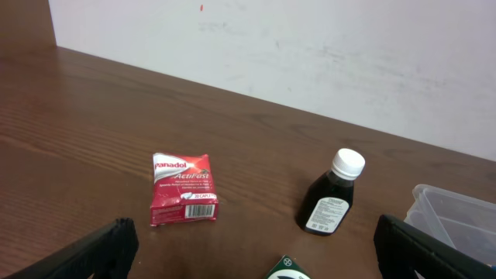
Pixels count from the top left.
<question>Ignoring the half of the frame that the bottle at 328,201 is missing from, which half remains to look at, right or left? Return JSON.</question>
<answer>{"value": "right"}</answer>
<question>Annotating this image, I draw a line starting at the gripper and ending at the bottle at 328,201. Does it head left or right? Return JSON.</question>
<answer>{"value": "right"}</answer>
